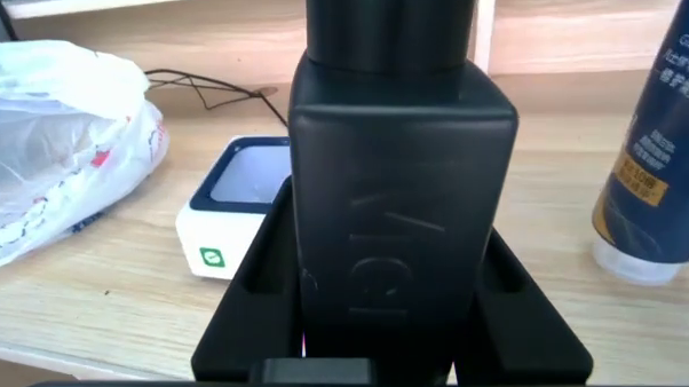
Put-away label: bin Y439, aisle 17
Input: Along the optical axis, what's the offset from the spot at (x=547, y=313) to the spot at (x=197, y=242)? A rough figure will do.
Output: 19 cm
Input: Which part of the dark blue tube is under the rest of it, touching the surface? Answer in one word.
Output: Cap
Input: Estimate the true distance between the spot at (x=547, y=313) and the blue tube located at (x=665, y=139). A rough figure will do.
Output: 16 cm
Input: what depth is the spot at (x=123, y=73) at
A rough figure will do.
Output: 44 cm
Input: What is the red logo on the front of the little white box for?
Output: The logo is green, not red.
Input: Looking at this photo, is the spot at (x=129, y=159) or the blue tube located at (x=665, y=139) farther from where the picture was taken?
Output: The spot at (x=129, y=159)
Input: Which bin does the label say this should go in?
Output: The label says it should go in bin Y439.
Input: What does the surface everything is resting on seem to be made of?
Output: Light-coloured wood
